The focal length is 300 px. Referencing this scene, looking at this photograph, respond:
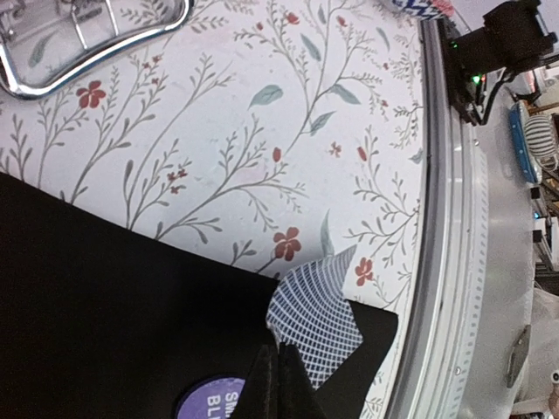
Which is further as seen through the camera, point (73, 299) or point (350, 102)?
point (350, 102)

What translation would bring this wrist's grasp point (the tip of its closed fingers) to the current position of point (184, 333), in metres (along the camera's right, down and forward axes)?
(-0.040, 0.003, 0.021)

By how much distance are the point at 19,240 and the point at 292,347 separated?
0.346ft

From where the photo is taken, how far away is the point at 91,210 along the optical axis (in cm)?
10.7

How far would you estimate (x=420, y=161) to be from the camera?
0.240 metres

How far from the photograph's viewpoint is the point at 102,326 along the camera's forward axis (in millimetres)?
97

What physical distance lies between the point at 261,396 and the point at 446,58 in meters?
0.413

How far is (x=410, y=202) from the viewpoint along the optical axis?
221 mm

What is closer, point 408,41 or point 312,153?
point 312,153

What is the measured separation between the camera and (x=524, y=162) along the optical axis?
0.472 m

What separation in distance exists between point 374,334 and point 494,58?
36.1cm

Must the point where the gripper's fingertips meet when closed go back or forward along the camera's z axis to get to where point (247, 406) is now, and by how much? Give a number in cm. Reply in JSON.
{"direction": "back", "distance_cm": 3.5}

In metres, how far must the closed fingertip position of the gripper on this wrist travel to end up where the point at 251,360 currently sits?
0.045

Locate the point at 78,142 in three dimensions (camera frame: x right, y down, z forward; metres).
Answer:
(-0.085, -0.027, 0.106)

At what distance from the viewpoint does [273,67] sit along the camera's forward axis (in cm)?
16.6

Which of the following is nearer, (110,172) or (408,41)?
(110,172)

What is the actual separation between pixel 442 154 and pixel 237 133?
232mm

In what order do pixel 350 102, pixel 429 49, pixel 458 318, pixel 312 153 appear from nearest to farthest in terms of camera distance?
pixel 312 153 → pixel 350 102 → pixel 458 318 → pixel 429 49

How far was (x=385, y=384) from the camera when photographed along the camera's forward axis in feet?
0.610

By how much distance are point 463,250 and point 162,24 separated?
1.069 feet

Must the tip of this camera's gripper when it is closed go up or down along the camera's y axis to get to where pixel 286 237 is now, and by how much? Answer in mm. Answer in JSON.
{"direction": "up", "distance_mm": 35}

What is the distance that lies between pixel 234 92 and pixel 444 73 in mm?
295

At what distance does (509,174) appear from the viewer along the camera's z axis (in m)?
0.426

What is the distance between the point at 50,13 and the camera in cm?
9.2

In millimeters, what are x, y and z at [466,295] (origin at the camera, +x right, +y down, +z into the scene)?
(203, 96, 263)

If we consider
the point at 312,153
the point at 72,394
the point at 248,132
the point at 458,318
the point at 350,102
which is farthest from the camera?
the point at 458,318

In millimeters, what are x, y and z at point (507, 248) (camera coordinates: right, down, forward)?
(369, 68, 373)
